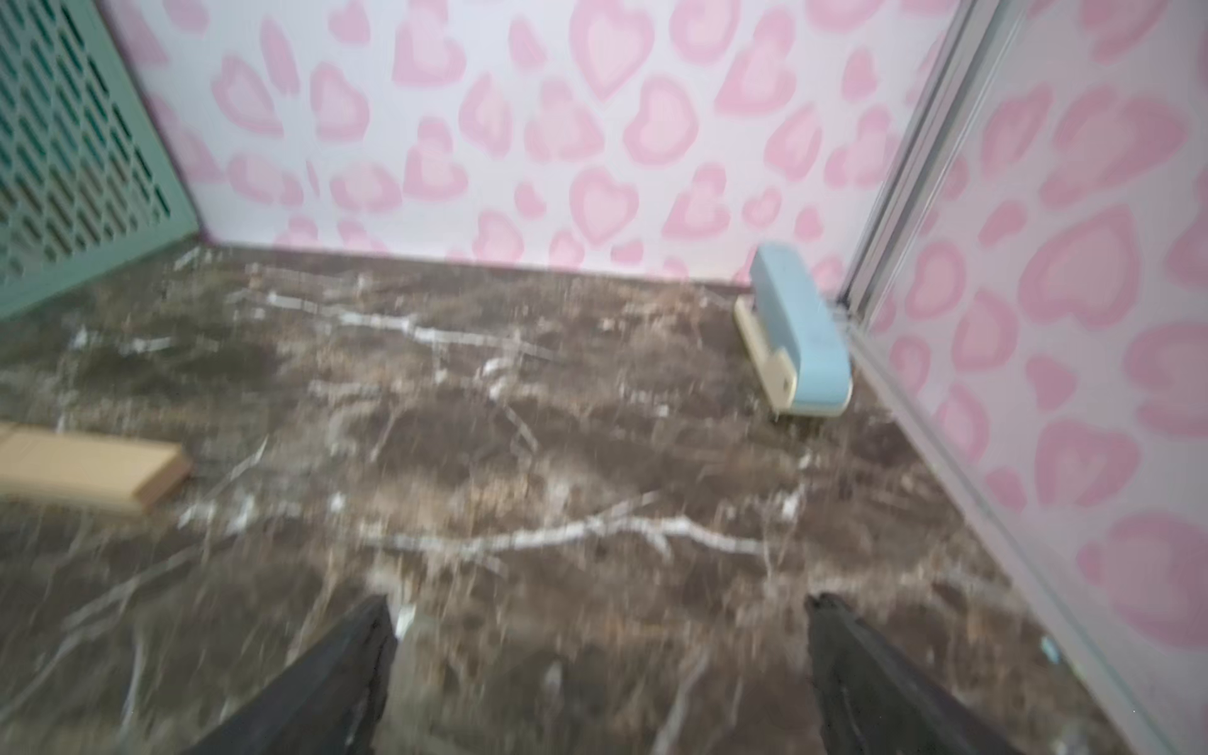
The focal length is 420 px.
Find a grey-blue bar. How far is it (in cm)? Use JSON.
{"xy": [801, 333], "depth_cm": 28.2}
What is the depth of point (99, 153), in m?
0.37
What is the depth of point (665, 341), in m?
0.36
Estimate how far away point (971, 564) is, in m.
0.22
